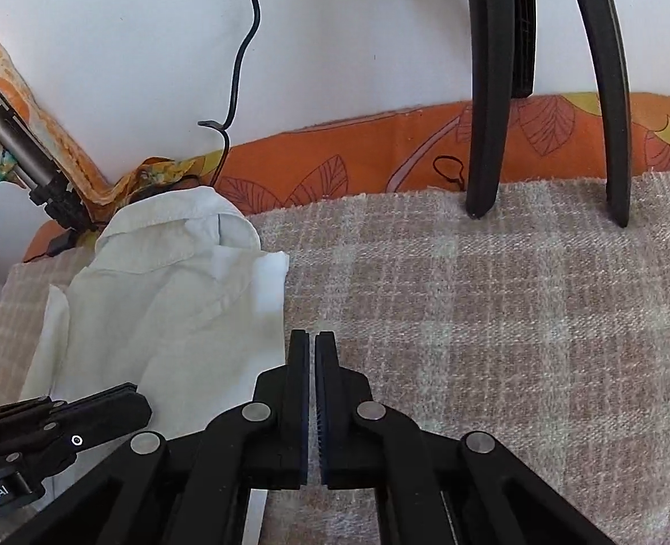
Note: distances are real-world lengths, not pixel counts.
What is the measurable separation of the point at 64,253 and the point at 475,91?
0.40 metres

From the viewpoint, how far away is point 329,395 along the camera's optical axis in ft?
0.28

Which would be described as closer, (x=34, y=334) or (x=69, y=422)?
(x=69, y=422)

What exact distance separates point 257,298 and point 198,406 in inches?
2.18

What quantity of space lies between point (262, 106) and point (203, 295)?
142mm

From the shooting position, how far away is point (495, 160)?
0.13 meters

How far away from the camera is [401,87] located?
0.652ft

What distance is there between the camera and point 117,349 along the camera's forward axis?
0.587ft

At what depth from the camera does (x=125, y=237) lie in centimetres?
22.2

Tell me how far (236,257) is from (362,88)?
133 millimetres

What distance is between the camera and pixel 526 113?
17.3cm

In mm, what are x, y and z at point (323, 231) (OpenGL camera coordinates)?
(-6, 20, -175)

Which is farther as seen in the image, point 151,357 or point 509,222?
point 151,357

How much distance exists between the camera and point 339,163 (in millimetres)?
205

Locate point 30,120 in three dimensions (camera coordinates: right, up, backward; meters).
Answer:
(-0.258, 0.127, -0.195)

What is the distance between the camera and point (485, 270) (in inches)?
5.23

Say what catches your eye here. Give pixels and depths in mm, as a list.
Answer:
- beige-and-pink checked blanket (560, 348): 106 mm
- orange leaf-print sheet (560, 142): 153 mm

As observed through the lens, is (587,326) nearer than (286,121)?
Yes
